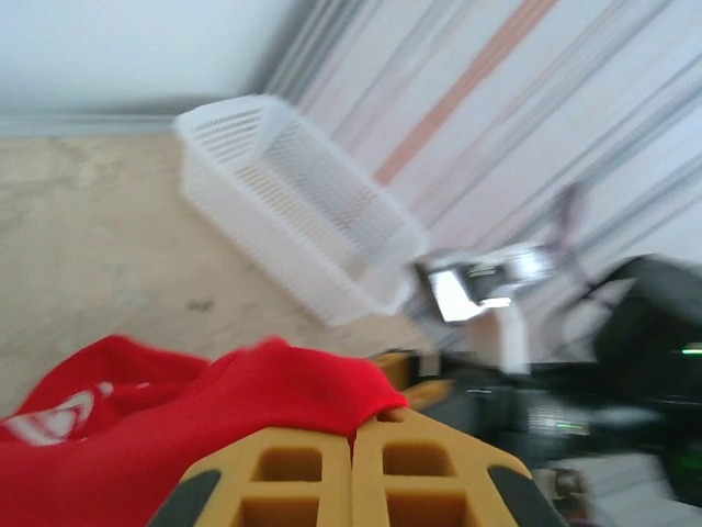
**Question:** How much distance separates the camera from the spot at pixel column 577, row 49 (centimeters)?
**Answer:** It's roughly 56.6 centimeters from the lens.

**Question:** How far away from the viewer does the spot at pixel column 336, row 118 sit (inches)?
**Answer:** Its depth is about 30.1 inches.

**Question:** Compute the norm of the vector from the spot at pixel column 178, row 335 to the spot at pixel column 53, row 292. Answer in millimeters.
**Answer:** Somewhere around 118 millimeters.

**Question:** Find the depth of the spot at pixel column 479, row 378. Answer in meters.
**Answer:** It's roughly 0.216 meters from the lens.

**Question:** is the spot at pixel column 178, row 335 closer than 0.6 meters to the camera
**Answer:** yep

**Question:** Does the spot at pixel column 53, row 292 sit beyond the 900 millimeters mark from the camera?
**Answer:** nope

